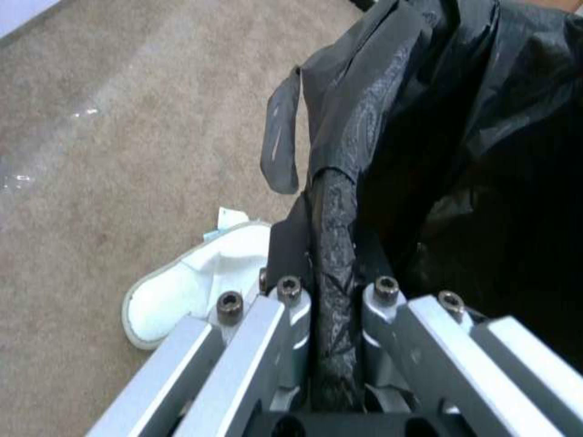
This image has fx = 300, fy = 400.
lens-to-point x=168, y=153 distance - 557 millimeters
point x=143, y=298 range from camera - 421 millimeters
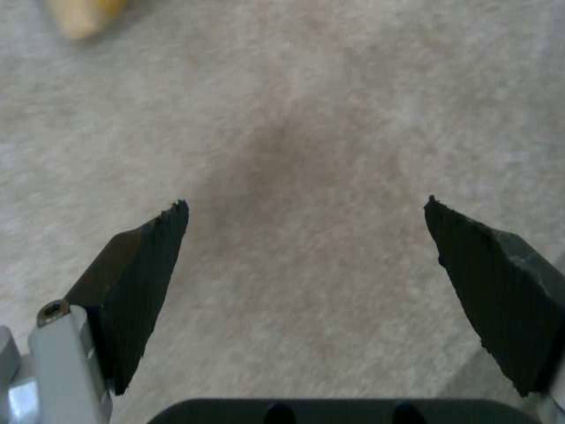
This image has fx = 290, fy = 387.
lens-to-point x=389, y=307 distance - 343 millimeters
point x=39, y=201 range from camera - 230 millimeters
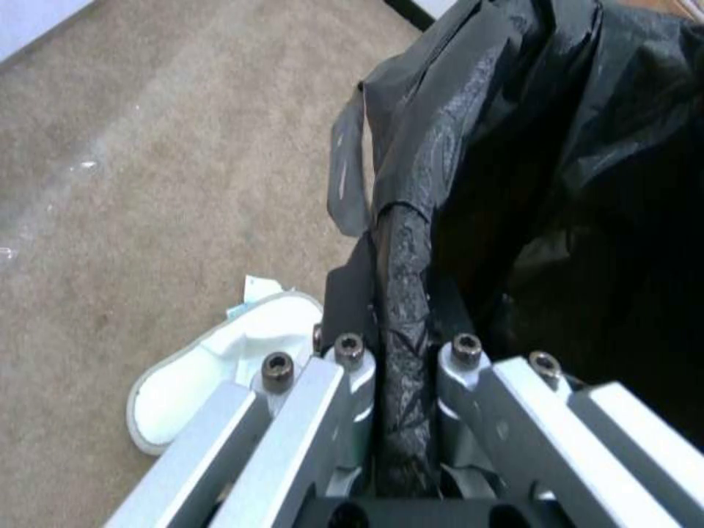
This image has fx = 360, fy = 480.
lens-to-point x=56, y=315 distance - 429 millimeters
point x=150, y=144 range from camera - 588 millimeters
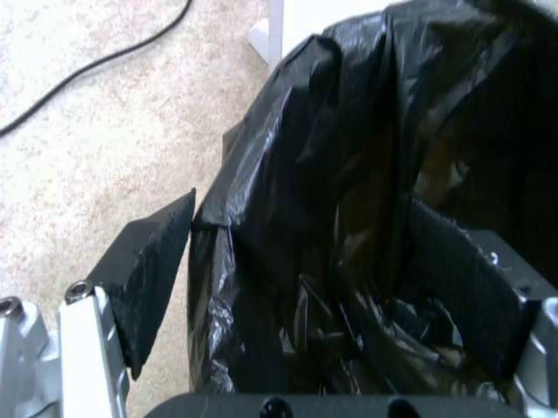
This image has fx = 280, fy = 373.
lens-to-point x=233, y=39 distance - 544 millimeters
point x=27, y=57 range from camera - 513 millimeters
